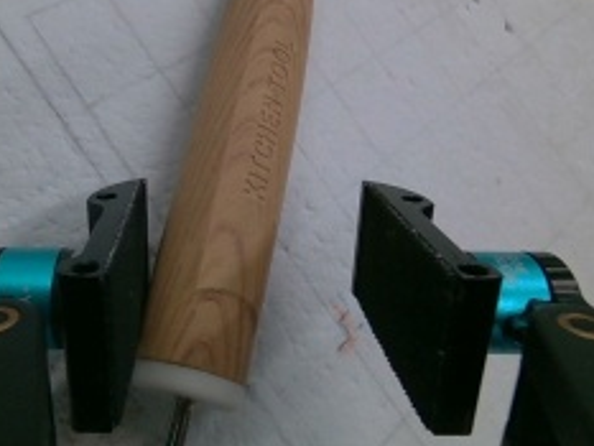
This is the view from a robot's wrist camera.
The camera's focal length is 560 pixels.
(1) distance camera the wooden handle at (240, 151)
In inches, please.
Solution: 4.4
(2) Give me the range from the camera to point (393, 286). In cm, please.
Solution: 9.2
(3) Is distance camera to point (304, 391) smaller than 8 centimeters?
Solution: nope
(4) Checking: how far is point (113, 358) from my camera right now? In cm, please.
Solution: 7.0
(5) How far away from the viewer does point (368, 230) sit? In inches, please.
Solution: 4.0
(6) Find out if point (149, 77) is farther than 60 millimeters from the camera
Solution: yep
